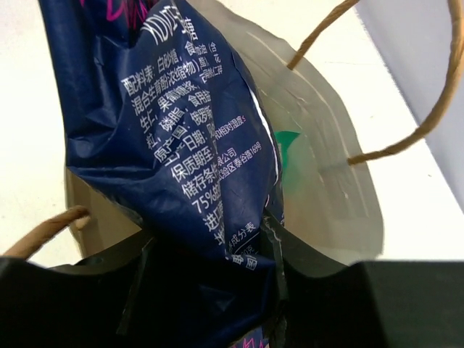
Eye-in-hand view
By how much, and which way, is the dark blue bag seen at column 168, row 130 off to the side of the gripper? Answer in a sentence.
The lateral shift required before the jaws line up with the dark blue bag seen at column 168, row 130 is 11 millimeters to the left.
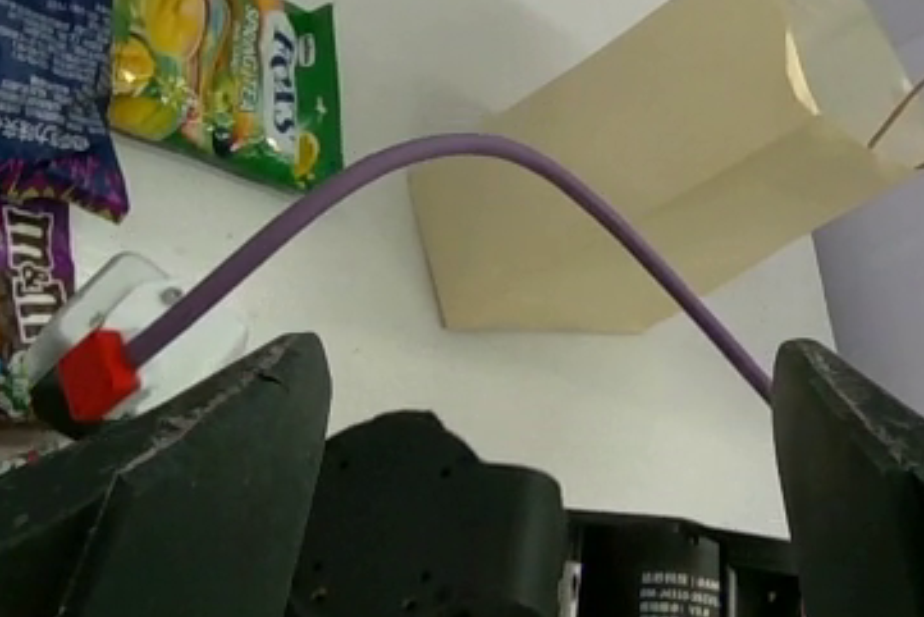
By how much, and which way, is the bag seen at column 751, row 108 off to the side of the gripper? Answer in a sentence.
The lateral shift required before the jaws line up with the bag seen at column 751, row 108 is 88 millimeters to the right.
